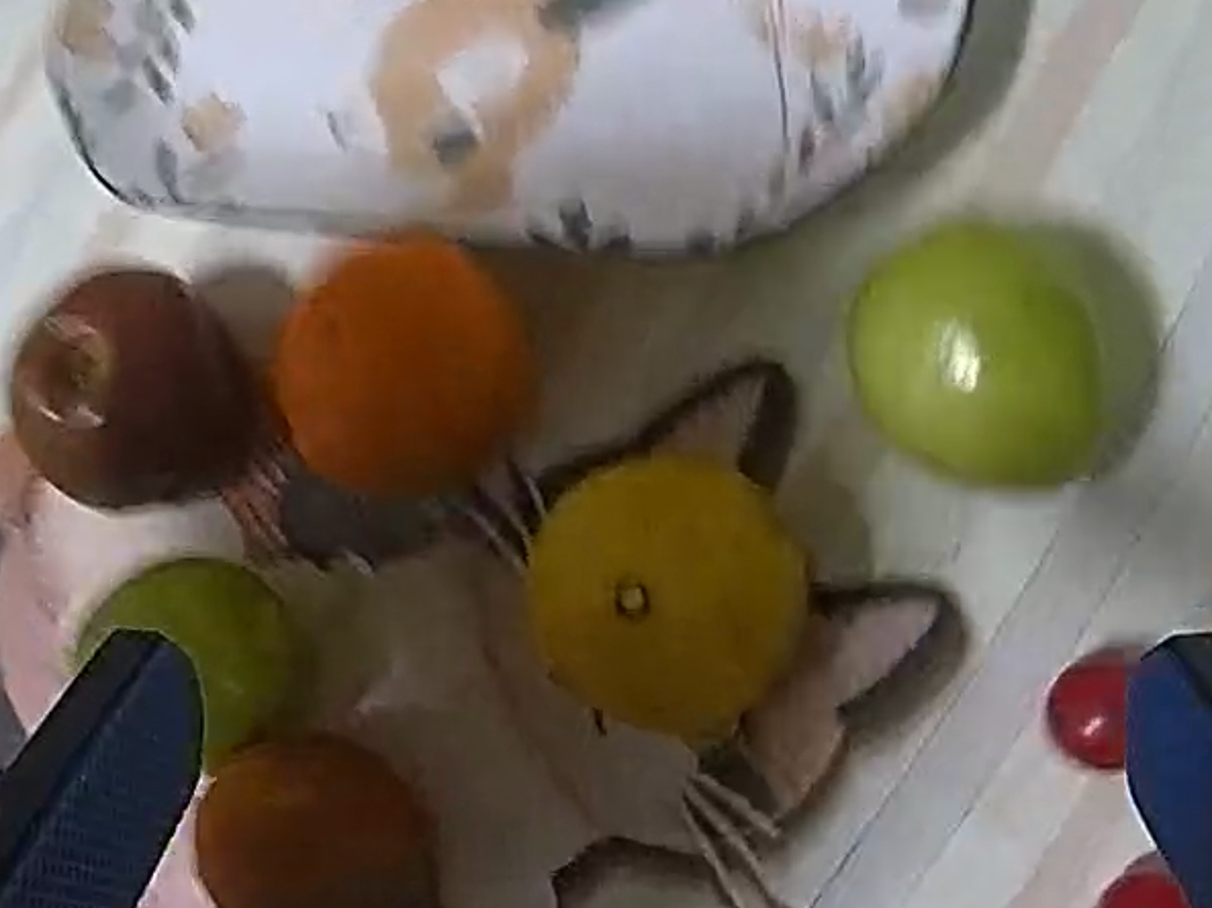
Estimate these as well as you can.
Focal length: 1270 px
Someone sharing the camera's viewpoint is told to glance toward the red apple. With 12 o'clock straight ahead, should they glance nearer 9 o'clock or 3 o'clock?
9 o'clock.

If this image were projected onto a thin screen and watched from in front of the screen, would the dark orange @ (x=311, y=845) appear to the left or right of the yellow fruit @ (x=663, y=594)?
Left.

Putting the yellow fruit @ (x=663, y=594) and the red apple in a lunchbox without changing their sideways order in the image, on which side does the yellow fruit @ (x=663, y=594) end up: right or left?
Right.

